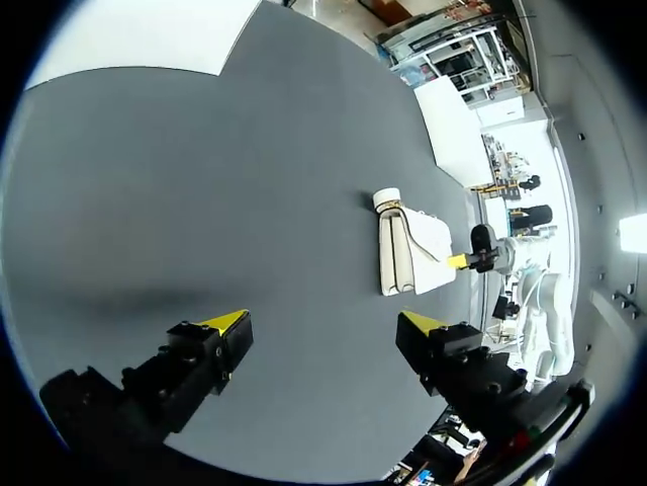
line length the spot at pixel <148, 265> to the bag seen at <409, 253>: 32.0 centimeters
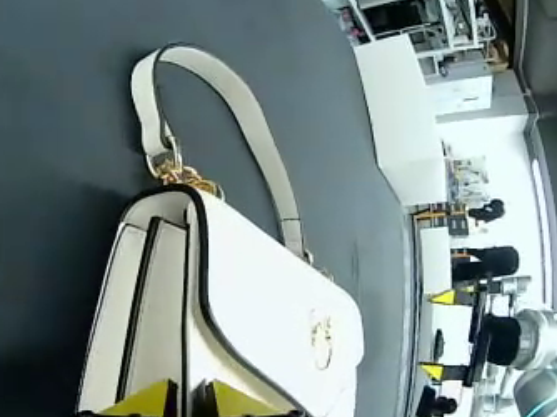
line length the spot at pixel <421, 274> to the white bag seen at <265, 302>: 154.3 centimeters
